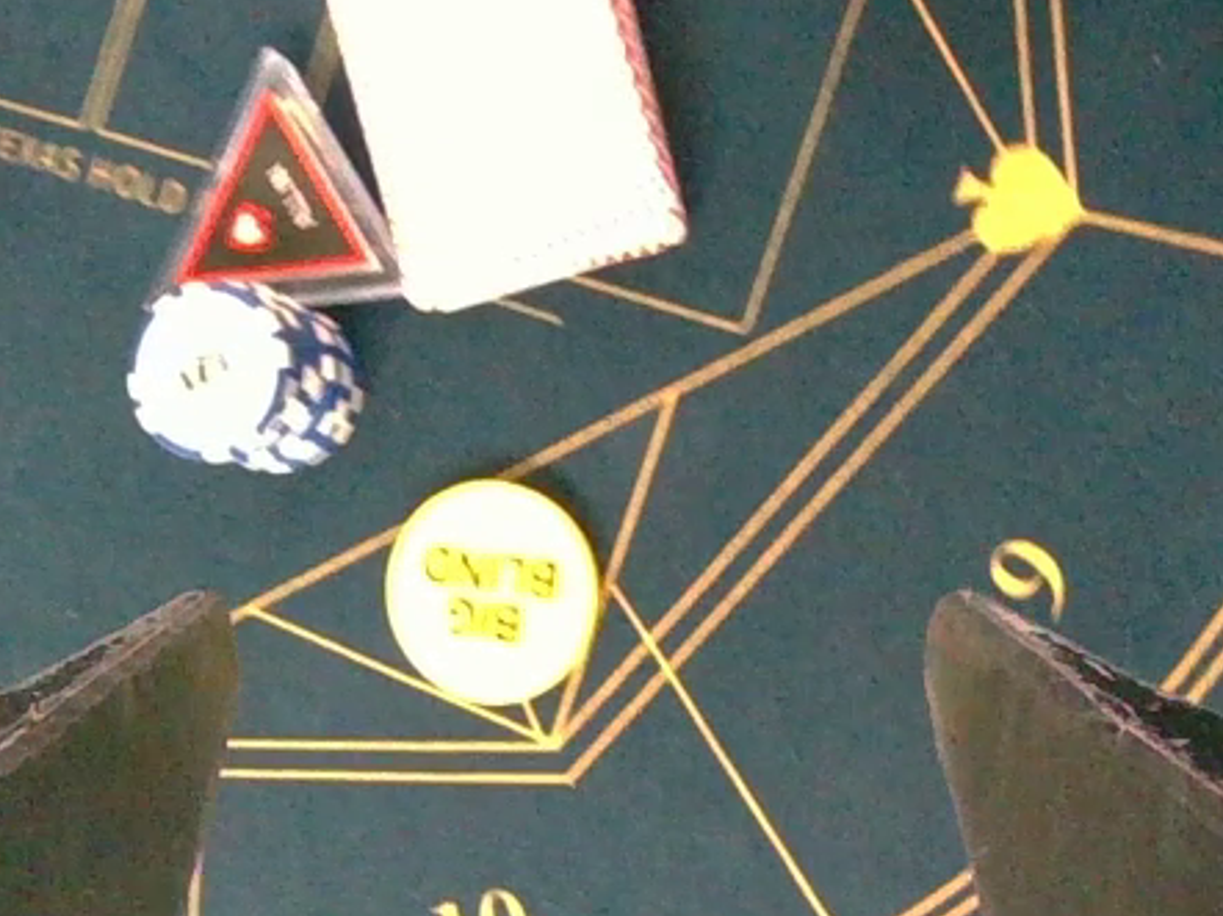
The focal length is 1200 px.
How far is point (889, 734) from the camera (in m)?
0.250
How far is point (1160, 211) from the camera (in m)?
0.239
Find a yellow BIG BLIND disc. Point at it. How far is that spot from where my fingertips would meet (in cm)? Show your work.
Where the fingertips would meet: at (574, 621), depth ≈ 14.9 cm
Yellow BIG BLIND disc: at (493, 585), depth ≈ 27.2 cm
Forward = object depth − fingertip depth = 27.2 − 14.9 = 12.3 cm
Right of the fingertips ≈ -1.9 cm
Down from the fingertips ≈ 0.7 cm
Total distance = √(forward² + right² + down²) = √(12.3² + (-1.9)² + 0.7²) = 12.5 cm
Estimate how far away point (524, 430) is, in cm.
27.8
